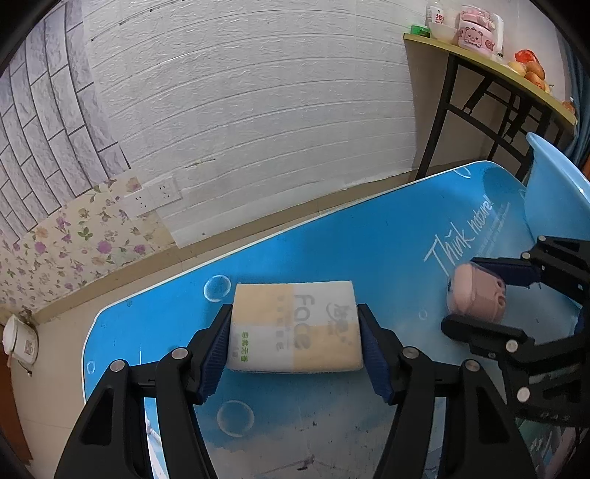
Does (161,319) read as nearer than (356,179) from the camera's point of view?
Yes

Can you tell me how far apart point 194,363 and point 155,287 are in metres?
0.10

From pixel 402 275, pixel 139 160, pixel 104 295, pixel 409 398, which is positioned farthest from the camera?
pixel 104 295

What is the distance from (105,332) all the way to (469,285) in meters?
0.25

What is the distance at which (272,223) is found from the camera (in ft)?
2.93

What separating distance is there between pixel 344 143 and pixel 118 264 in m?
0.96

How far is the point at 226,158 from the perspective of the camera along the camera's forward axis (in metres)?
0.61

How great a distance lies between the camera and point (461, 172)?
0.733ft

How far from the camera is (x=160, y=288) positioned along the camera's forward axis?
0.14m

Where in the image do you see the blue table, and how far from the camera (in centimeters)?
[369,235], 16.2 centimeters

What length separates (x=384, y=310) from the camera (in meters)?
0.12

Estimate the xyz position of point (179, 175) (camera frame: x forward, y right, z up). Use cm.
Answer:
(58.2, -33.2, 18.9)

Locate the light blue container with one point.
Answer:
(554,191)

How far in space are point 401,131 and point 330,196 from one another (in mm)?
417

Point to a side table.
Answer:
[491, 65]

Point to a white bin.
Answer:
[19,339]

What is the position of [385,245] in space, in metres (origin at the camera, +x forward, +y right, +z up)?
(0.155, 0.066, -0.004)

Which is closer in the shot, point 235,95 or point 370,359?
point 370,359

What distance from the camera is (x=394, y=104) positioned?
67.4 cm

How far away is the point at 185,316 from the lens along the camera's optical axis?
0.419 ft

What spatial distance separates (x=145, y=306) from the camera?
0.433 feet
